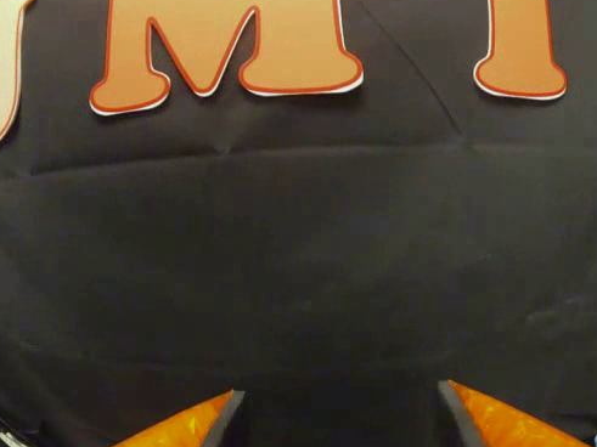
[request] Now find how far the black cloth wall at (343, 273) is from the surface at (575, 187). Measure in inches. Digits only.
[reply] 15.4
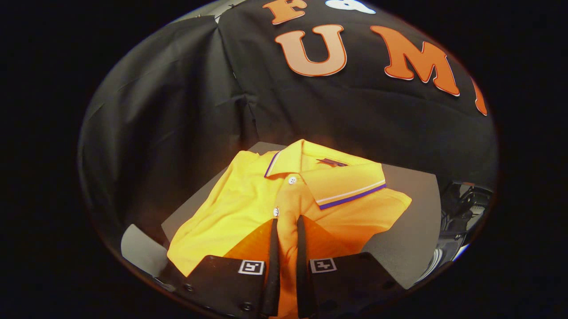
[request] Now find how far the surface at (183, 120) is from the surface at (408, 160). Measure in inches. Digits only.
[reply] 41.2
